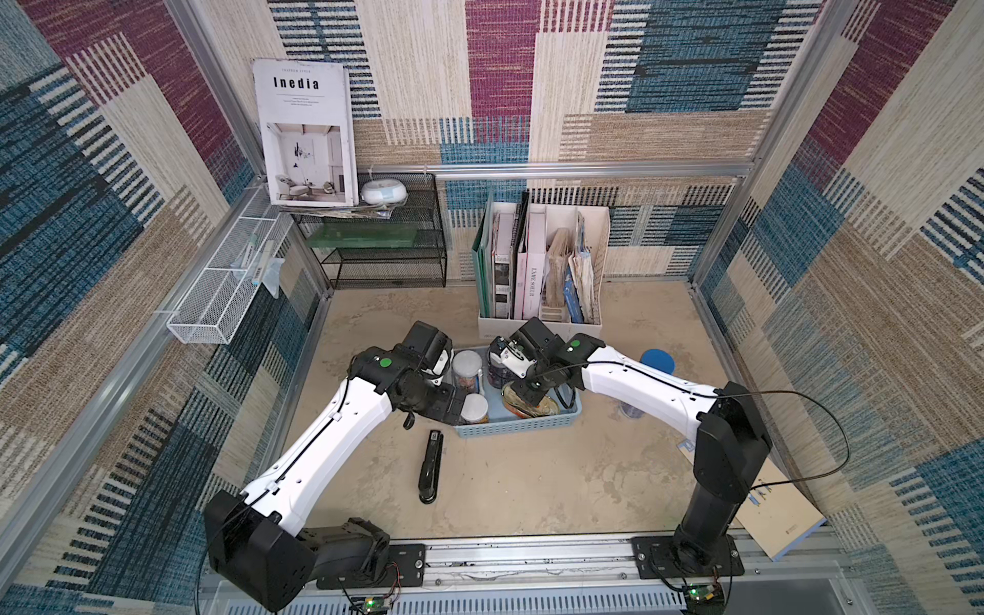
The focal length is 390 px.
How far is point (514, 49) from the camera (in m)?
0.766
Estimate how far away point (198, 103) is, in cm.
75.5
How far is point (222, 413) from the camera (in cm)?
80.4
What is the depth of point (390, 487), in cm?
84.6
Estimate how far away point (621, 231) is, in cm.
114.2
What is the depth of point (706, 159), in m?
0.962
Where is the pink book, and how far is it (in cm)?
(530, 304), 105.4 cm
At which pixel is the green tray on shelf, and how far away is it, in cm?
(379, 235), 104.1 cm
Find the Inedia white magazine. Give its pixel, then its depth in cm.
(306, 107), 77.4 cm
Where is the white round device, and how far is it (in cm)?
(380, 191), 87.1 cm
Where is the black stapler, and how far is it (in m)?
(429, 476), 0.819 m
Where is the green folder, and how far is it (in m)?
(482, 249), 0.866 m
